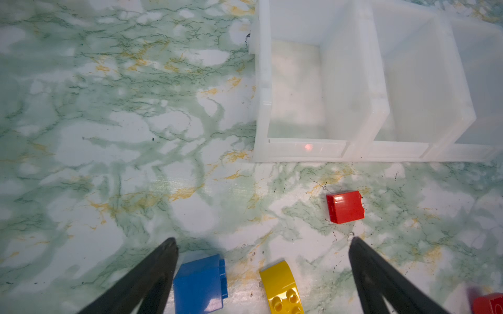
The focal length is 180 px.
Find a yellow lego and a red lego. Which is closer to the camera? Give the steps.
Yellow lego: pixel (282, 292), depth ≈ 17.9 cm
Red lego: pixel (346, 211), depth ≈ 21.6 cm
Compare the depths: 17.9 < 21.6
Answer: yellow lego
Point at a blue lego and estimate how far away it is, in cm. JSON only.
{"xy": [200, 282], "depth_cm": 15.5}
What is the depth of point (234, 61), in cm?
23.9
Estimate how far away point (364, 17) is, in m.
0.20
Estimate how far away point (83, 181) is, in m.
0.18
